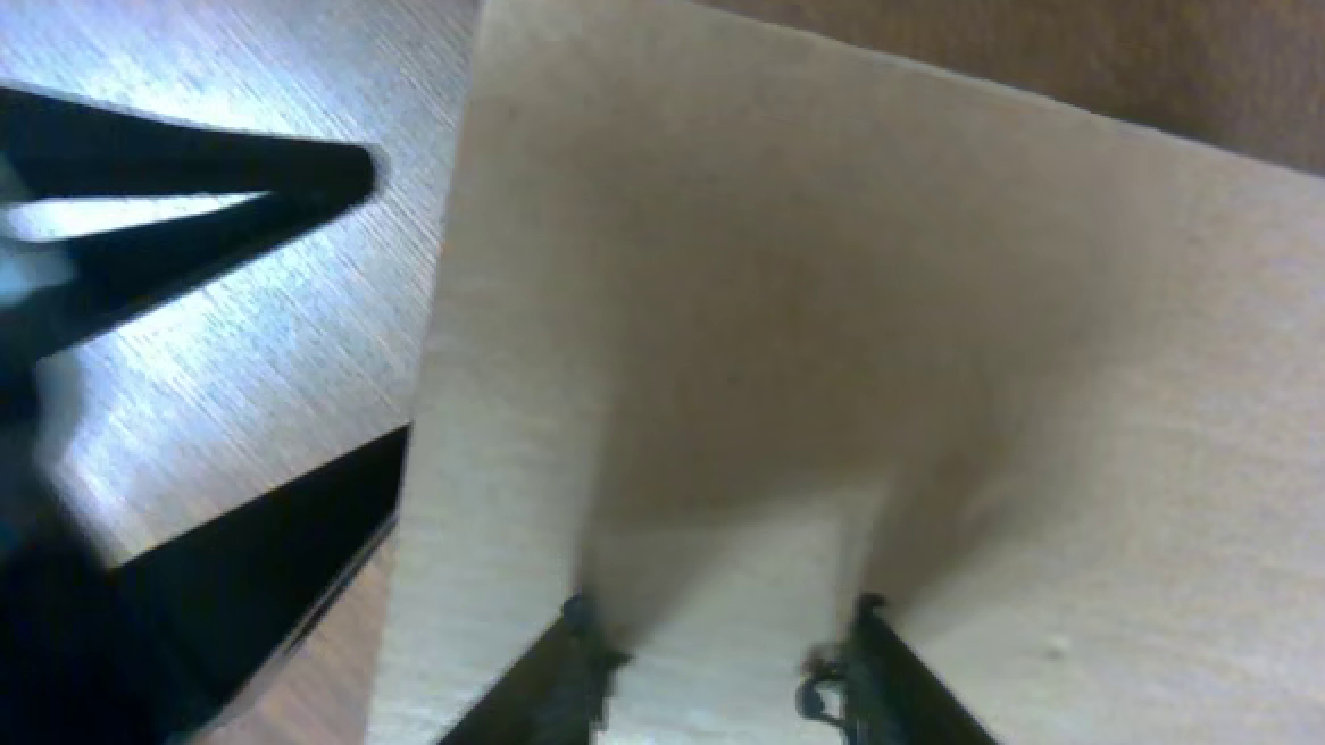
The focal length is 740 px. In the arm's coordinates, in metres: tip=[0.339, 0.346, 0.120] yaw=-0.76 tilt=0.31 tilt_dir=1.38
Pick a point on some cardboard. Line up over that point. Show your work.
Cardboard: pixel (901, 335)
Where the gripper would land: (719, 645)
Error right in the picture ≈ 0.021 m
Error up in the picture ≈ 0.040 m
Picture right, in the arm's axes = (cos(yaw), sin(yaw)) = (cos(-0.76), sin(-0.76)) = (0.725, -0.689)
Picture up, in the arm's axes = (-sin(yaw), cos(yaw)) = (0.689, 0.725)
Move = error right × picture right + error up × picture up = 0.021 × (0.725, -0.689) + 0.040 × (0.689, 0.725) = (0.043, 0.015) m
Target = tip + move = (0.339, 0.346) + (0.043, 0.015) = (0.382, 0.361) m
Length of the move = √(0.043² + 0.015²) = 0.046 m
Lined up already (within 0.02 m)? 0.046 ≥ 0.02, so no
